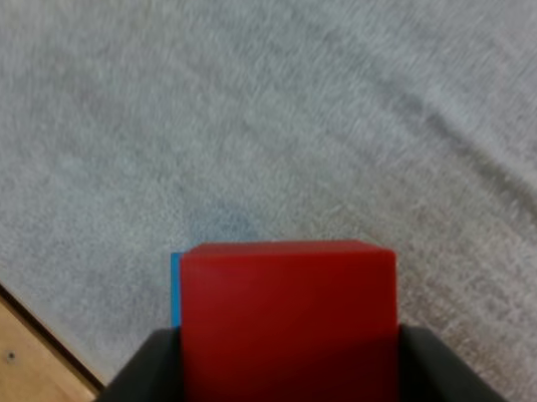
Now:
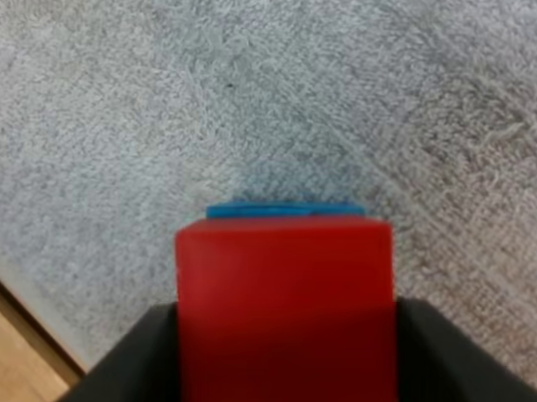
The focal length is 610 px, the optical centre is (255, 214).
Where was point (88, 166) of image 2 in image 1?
[95, 239]
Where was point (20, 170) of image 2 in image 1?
[51, 243]
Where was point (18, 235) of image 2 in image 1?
[48, 283]
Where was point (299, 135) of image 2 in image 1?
[221, 216]
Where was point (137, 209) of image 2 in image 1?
[125, 263]
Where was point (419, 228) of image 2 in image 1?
hidden
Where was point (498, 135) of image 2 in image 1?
[327, 212]
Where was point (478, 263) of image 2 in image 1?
hidden
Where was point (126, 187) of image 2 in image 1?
[119, 251]
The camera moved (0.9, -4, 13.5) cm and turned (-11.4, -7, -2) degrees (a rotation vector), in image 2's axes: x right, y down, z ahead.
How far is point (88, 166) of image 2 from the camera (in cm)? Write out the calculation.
Match in image 1: (95, 239)
Lens distortion: small
Corrected for the turn = (95, 239) rotated by (11.4, 7, 2) degrees = (173, 113)
Parallax in x = 173 - 88 = 85 px
Pixels from centre = 173 - 255 = -82 px
Depth = (focal length * move right - pixels from centre * move ahead) / parallax = (610 * 0.9 - (-82) * 13.5) / 85 = (549 - (-1107)) / 85 = 1656 / 85 = 19.5 cm
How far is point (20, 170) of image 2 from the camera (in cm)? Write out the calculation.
Match in image 1: (51, 243)
Lens distortion: small
Corrected for the turn = (51, 243) rotated by (11.4, 7, 2) degrees = (131, 116)
Parallax in x = 131 - 20 = 111 px
Pixels from centre = 131 - 255 = -124 px
Depth = (focal length * move right - pixels from centre * move ahead) / parallax = (610 * 0.9 - (-124) * 13.5) / 111 = (549 - (-1674)) / 111 = 2223 / 111 = 20.0 cm
